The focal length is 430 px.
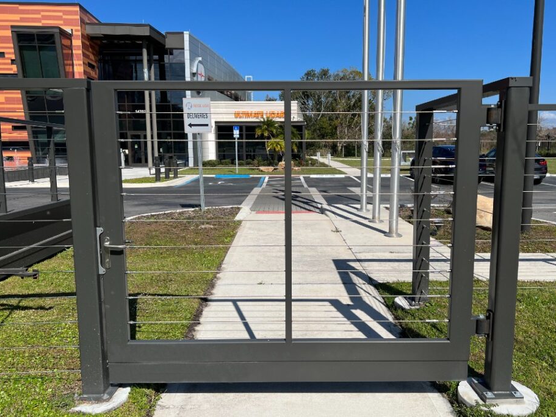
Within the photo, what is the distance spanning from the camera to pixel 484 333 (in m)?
3.16

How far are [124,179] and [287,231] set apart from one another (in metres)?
22.0

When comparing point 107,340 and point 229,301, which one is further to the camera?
point 229,301

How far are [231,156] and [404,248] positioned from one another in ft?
81.6

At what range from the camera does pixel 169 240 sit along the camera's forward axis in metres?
8.58

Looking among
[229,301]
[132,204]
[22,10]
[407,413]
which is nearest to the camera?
[407,413]

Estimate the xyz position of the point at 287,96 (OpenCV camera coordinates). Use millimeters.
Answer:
(71, -802, 3056)

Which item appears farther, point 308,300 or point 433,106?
point 308,300

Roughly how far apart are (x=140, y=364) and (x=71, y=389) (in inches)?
25.3

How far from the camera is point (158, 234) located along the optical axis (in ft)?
30.3

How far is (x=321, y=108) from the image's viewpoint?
5186 cm

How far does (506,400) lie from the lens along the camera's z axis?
3049 mm

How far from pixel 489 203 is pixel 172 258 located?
7.49 m

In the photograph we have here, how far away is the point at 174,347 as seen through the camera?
10.5 feet

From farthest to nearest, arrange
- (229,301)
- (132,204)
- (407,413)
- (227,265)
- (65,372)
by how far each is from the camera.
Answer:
(132,204) → (227,265) → (229,301) → (65,372) → (407,413)

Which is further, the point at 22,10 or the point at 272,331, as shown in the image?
the point at 22,10

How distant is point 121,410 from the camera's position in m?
3.11

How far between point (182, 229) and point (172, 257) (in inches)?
98.4

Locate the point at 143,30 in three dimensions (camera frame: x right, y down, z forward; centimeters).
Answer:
(-973, -1282, 3105)

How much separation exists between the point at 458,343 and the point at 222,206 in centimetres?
1154

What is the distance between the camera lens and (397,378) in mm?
3183

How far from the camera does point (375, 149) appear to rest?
9282 millimetres

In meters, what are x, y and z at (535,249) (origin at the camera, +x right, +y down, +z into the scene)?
(4.75, 0.75, 7.72)
